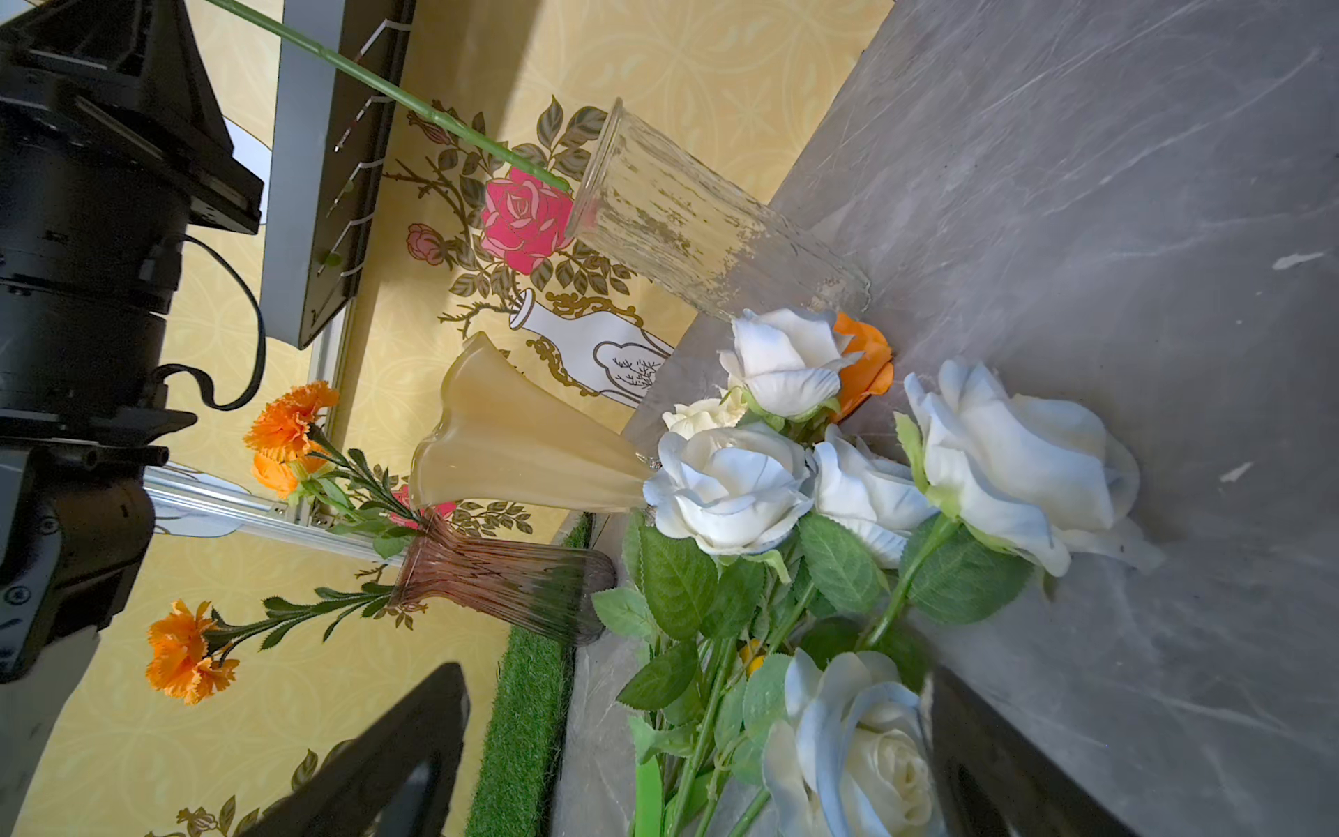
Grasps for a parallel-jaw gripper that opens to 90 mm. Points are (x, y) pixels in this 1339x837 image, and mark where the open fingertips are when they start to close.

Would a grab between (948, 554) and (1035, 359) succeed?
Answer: Yes

